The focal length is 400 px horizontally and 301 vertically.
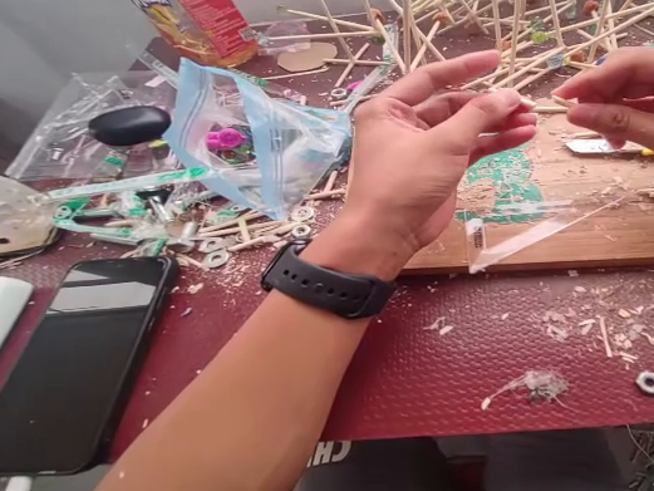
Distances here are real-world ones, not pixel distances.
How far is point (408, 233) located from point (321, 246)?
0.137 feet

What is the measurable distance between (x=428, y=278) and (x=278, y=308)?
0.355 feet

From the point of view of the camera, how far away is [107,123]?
0.42 m

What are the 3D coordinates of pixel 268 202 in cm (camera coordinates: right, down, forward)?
(-3.9, -4.3, 32.3)

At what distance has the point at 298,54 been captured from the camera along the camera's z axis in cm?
47.6

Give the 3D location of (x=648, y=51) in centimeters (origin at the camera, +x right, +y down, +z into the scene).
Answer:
(14.3, -11.9, 13.9)

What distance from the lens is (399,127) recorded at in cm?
19.9

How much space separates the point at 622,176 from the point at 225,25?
0.45 meters

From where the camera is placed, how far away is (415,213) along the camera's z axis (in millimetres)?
191

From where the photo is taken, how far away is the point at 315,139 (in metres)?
0.33

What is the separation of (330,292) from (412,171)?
0.275 feet

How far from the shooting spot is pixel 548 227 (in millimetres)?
231

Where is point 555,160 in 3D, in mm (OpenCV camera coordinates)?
(167, -85, 258)

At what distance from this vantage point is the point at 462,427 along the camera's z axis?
0.699 ft

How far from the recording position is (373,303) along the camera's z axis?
0.21 m

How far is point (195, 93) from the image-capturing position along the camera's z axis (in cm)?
34.6

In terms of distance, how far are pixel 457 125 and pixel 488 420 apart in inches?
8.17

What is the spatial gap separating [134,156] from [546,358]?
1.440 feet
